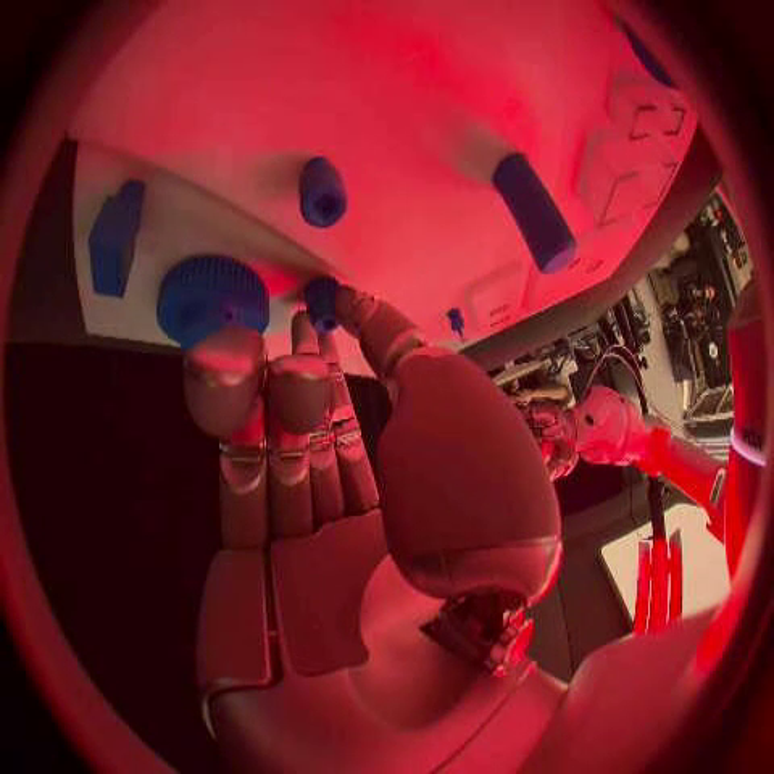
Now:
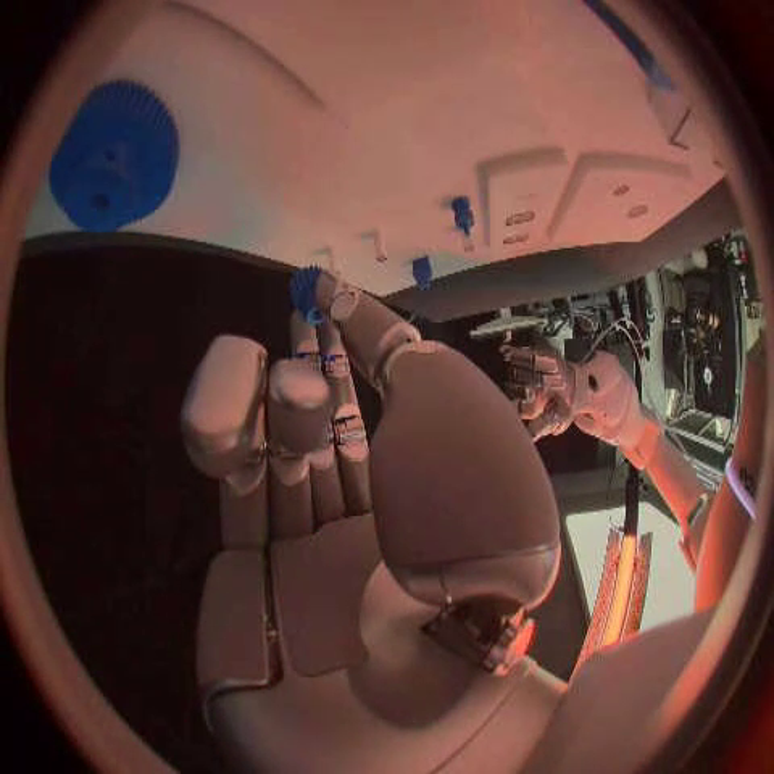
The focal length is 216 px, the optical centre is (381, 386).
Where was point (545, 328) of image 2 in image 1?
[549, 368]
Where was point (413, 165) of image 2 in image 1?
[420, 303]
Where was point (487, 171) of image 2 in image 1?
[471, 293]
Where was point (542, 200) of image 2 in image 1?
[514, 294]
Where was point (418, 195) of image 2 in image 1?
[424, 317]
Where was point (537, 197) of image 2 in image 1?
[510, 294]
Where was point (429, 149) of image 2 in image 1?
[430, 293]
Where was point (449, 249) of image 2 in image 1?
[449, 340]
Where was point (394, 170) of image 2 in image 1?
[407, 308]
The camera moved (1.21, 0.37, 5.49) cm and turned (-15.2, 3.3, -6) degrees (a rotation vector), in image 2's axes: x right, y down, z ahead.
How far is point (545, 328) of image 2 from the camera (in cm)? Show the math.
Same point in image 1: (549, 368)
Lens distortion: too large to triangulate
Estimated depth ≈ 119.3 cm
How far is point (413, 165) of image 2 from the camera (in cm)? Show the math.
Same point in image 1: (420, 303)
Lens distortion: too large to triangulate
Estimated depth ≈ 9.2 cm
